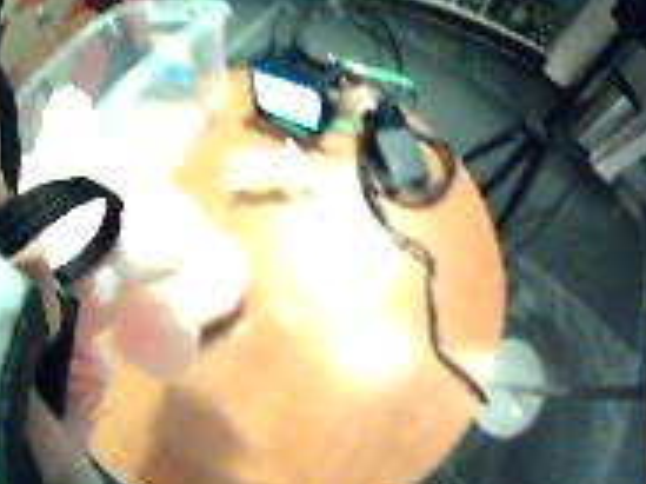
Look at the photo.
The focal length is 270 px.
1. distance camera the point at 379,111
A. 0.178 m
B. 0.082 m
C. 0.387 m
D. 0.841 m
C
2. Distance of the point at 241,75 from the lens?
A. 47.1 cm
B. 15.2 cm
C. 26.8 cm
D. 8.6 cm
A
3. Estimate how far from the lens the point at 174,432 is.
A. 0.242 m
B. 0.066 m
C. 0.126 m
A
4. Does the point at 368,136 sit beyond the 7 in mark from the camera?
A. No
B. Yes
B
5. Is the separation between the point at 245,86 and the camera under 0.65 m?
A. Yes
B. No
A
